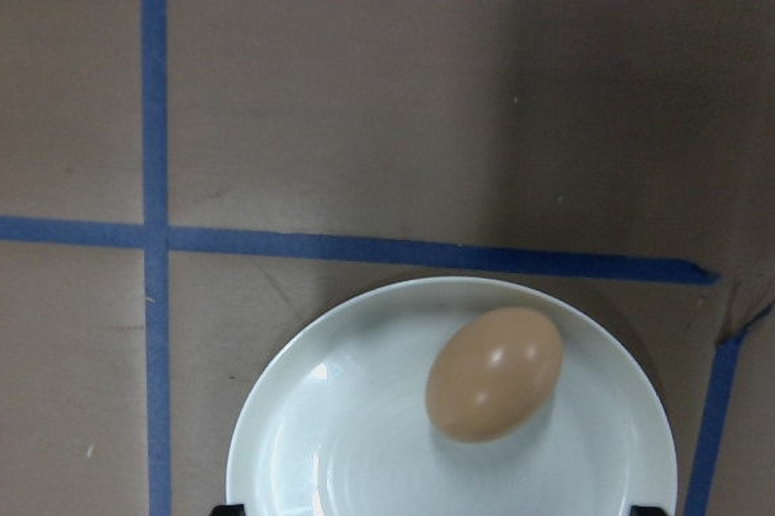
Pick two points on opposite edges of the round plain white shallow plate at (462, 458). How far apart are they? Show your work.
Real size ≈ 17.8 cm
Edge pixels: (228, 458), (674, 458)
Size in pixels = 674 − 228 = 446 px
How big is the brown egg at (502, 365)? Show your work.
Real size ≈ 6.1 cm
Edge pixels: (438, 429), (549, 319)
Size in pixels = √((549 − 438)² + (429 − 319)²) = 156 px
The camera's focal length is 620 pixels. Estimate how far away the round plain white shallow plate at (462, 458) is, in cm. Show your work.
Depth = focal length × real size ÷ size in pixels = 620 × 17.8 ÷ 446 = 24.7 cm
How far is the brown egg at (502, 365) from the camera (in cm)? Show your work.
Depth = focal length × real size ÷ size in pixels = 620 × 6.1 ÷ 156 = 24.2 cm
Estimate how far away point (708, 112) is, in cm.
23.4
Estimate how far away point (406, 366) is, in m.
0.251
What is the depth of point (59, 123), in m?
0.241
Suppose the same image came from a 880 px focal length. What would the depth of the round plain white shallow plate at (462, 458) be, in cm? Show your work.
Depth = focal length × real size ÷ size in pixels = 880 × 17.8 ÷ 446 = 35.1 cm
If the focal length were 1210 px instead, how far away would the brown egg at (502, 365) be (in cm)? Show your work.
Depth = focal length × real size ÷ size in pixels = 1210 × 6.1 ÷ 156 = 47.3 cm
